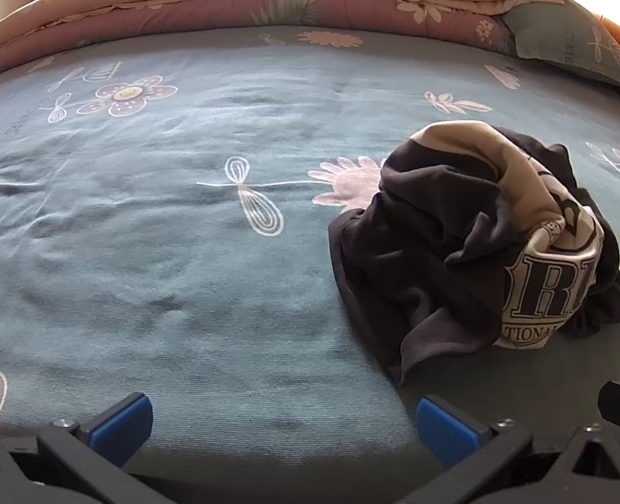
Give me the difference in range between the point at (453, 8) and the point at (369, 315), the first being farther.
A. 304 mm B. 633 mm C. 1320 mm
Answer: B.
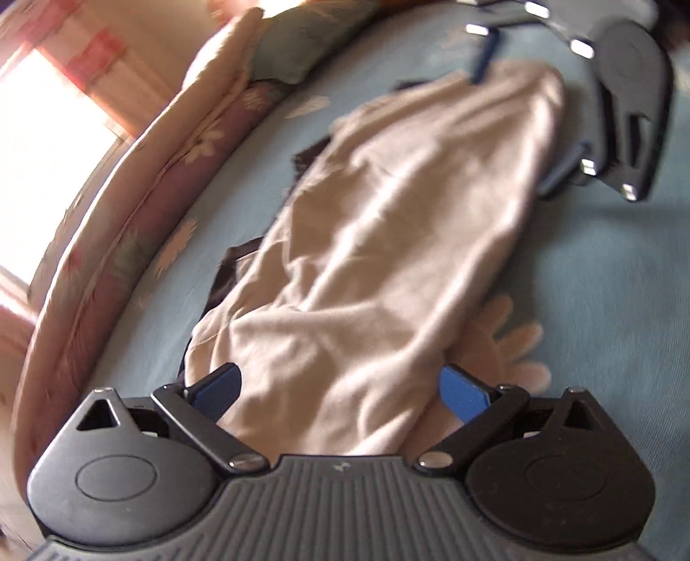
Give me the difference in range between the point at (111, 261) and the point at (481, 393), the first being farther.
A. 232 mm B. 1033 mm C. 381 mm D. 628 mm
Answer: D.
